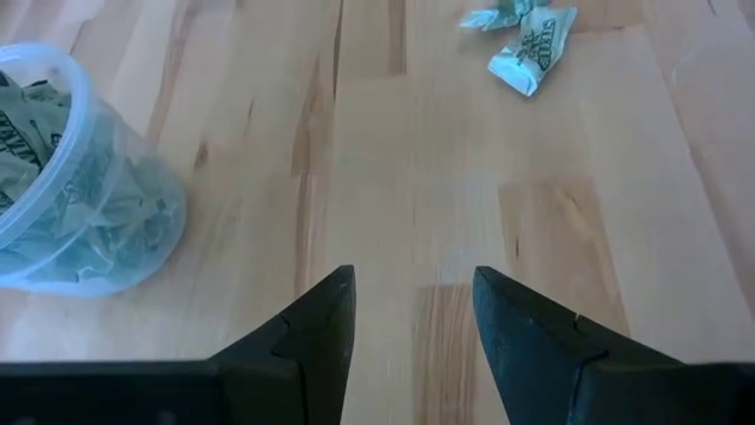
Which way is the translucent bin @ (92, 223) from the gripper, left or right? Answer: left
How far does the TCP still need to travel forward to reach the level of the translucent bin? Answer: approximately 4.9 centimeters
